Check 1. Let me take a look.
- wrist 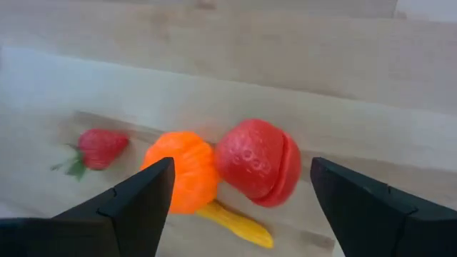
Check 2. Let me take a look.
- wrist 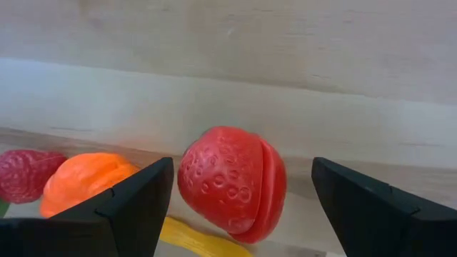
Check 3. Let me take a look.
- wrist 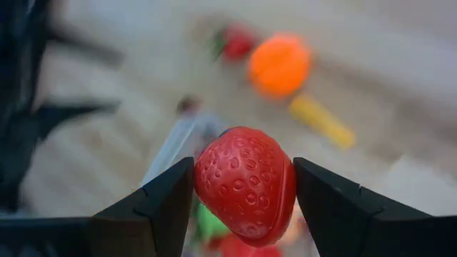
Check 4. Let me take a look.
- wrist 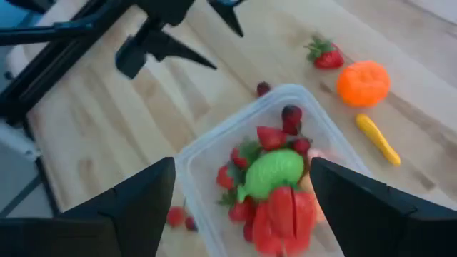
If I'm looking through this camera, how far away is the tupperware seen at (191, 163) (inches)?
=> Maybe 13 inches.
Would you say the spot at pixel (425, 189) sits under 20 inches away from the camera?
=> Yes.
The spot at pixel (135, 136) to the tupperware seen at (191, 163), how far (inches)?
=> That's roughly 4 inches.
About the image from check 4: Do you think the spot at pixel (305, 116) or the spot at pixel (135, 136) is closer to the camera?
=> It looks like the spot at pixel (305, 116) is nearer.
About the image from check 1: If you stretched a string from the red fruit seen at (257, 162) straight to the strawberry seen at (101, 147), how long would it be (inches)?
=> Roughly 5 inches.
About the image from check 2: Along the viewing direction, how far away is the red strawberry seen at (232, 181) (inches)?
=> It's about 3 inches away.
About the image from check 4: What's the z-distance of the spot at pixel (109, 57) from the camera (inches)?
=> 17 inches, roughly.
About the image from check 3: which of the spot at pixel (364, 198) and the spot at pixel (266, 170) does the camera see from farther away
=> It's the spot at pixel (266, 170).
